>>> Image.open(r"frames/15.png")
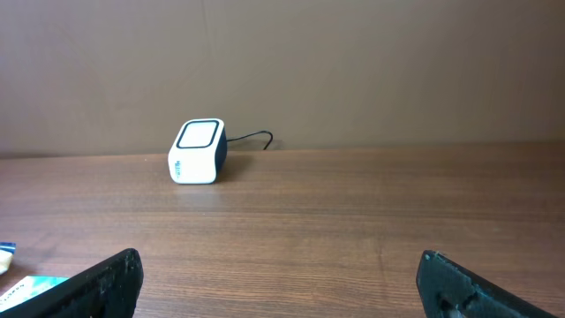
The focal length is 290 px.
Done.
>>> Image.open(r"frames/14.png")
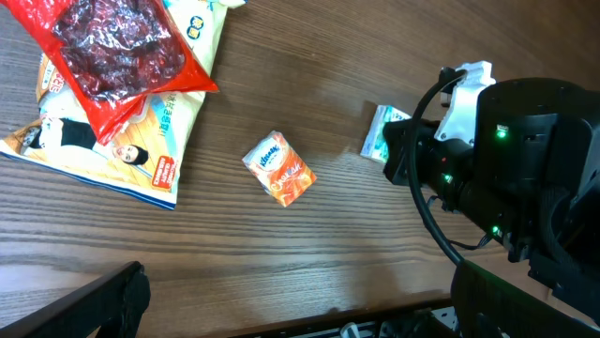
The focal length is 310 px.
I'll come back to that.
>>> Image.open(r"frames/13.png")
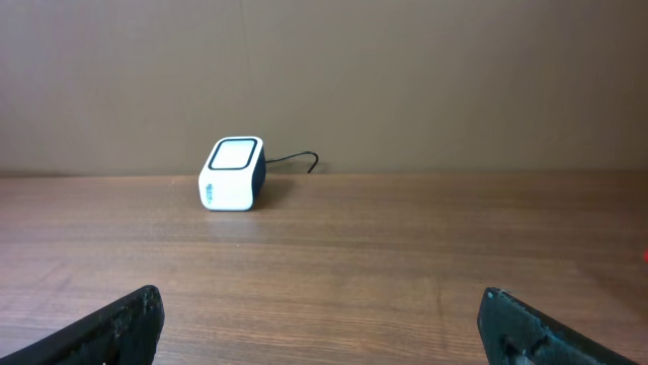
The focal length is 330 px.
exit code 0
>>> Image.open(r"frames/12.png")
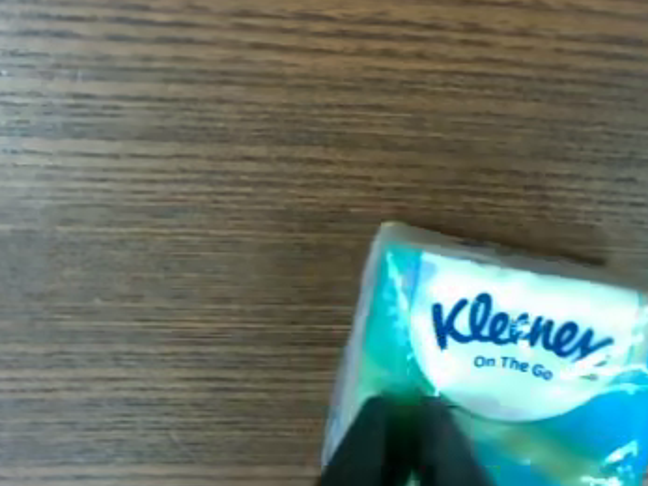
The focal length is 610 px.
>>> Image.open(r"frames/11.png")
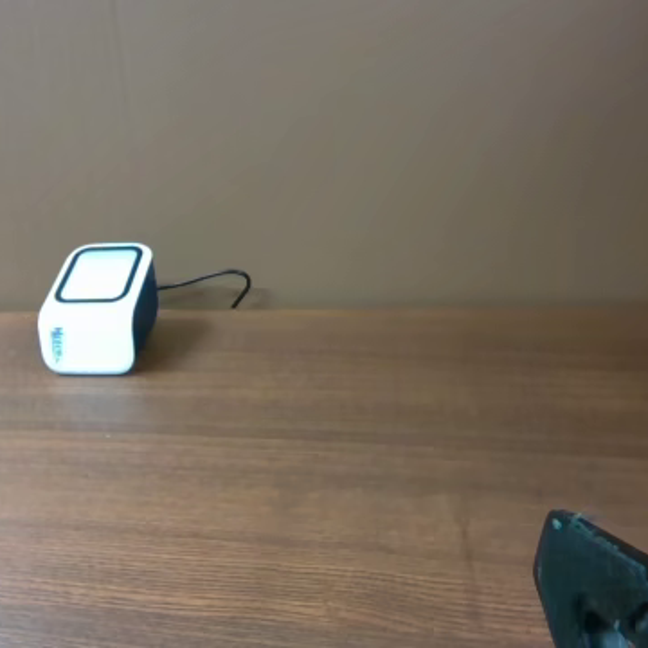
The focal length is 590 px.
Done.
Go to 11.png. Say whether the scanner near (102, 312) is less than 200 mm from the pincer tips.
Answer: No.
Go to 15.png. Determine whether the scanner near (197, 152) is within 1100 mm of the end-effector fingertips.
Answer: Yes.
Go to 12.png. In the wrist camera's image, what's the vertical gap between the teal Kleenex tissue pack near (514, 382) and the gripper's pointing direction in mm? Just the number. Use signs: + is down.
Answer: -7
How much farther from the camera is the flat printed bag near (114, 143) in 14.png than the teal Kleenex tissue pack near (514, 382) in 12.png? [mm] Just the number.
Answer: 150
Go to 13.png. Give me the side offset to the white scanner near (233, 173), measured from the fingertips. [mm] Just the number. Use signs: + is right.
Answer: -141
